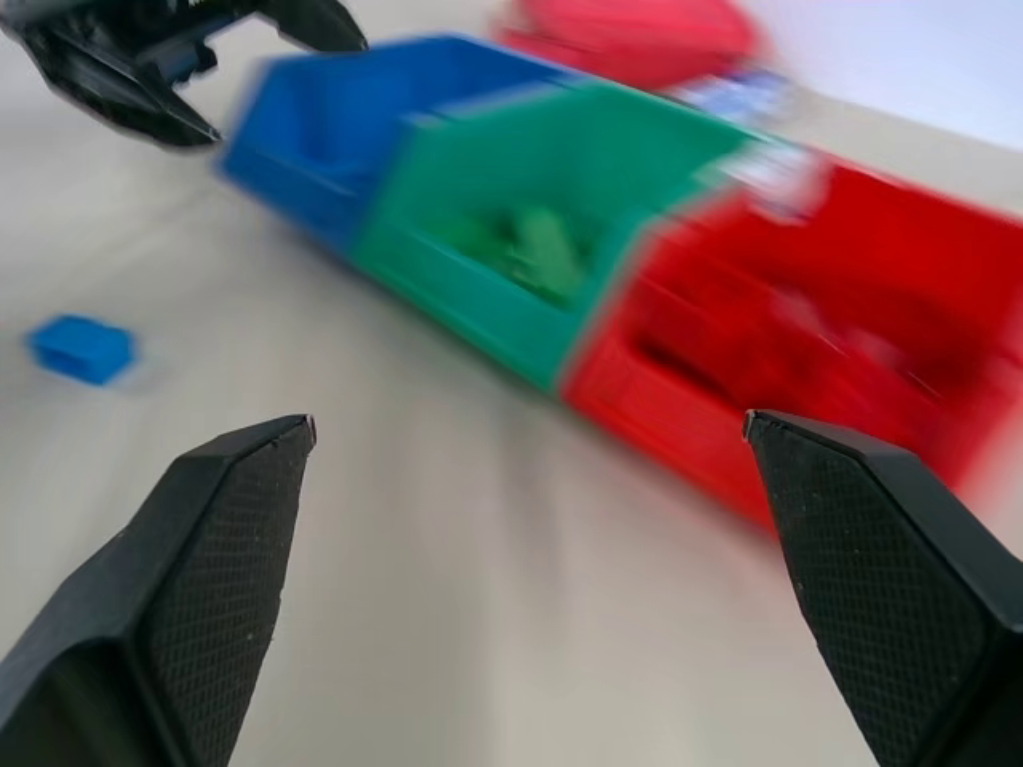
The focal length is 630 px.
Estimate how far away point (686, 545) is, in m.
0.213
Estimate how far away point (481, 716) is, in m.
0.169
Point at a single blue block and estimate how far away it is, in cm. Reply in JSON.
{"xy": [79, 345], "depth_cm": 24.8}
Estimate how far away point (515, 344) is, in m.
0.253
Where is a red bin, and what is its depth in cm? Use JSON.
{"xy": [833, 342], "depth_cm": 22.1}
